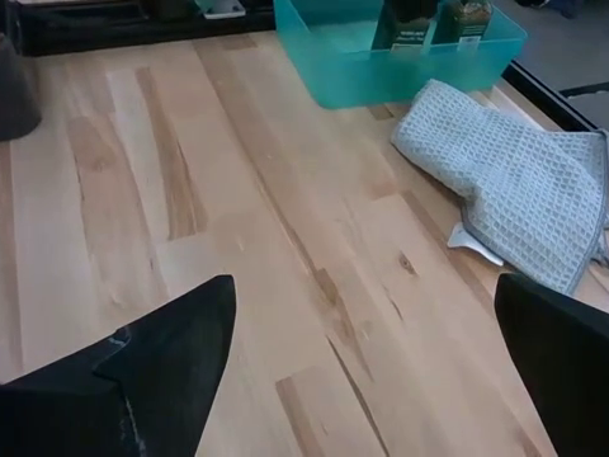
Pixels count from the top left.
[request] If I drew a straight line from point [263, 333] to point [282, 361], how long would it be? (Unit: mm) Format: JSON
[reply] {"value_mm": 23}
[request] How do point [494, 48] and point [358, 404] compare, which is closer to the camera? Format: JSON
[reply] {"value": "point [358, 404]"}
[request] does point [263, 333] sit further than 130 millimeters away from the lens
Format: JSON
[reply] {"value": true}
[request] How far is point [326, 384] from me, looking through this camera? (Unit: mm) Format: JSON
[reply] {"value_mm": 261}
